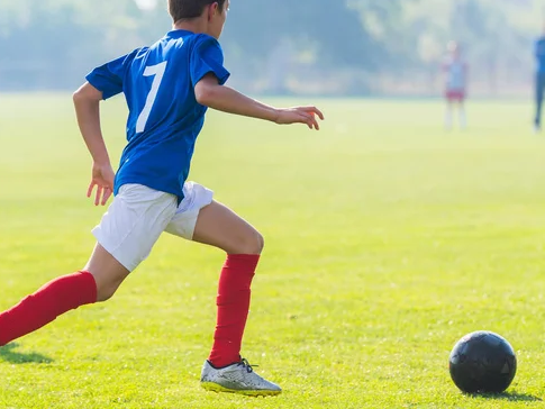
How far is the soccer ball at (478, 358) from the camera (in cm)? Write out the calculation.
Edge pixels: (448, 362), (516, 362)
Real size ~ 31.5 cm
Size in the image = 516 - 448 = 68 px
Focal length ~ 2220 px
Depth = focal length * real size / size in the image = 2220 * 31.5 / 68 = 1028.4 cm
